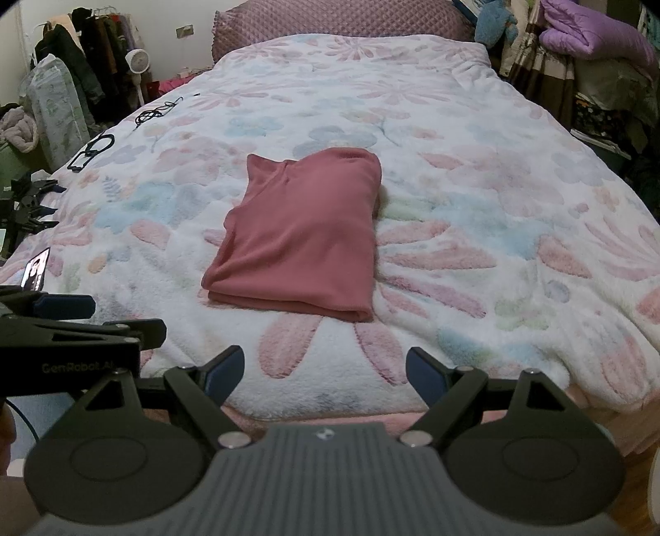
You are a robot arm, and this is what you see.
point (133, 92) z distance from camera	183.1 cm
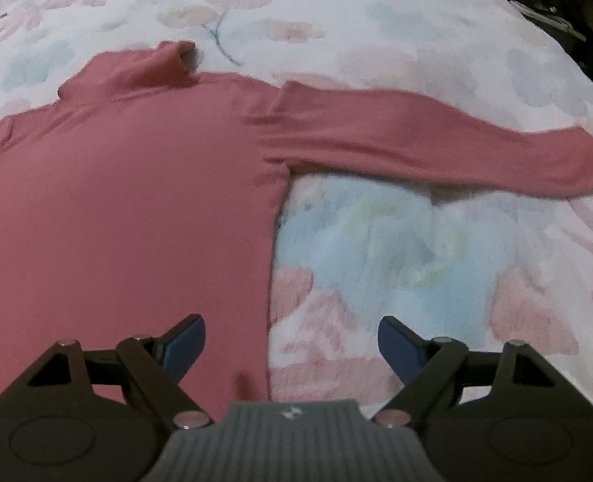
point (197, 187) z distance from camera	24.9 cm
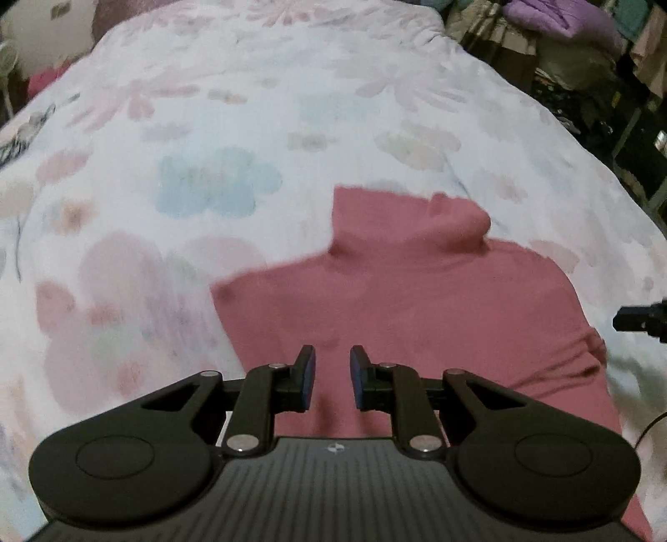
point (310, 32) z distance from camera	86.8 cm
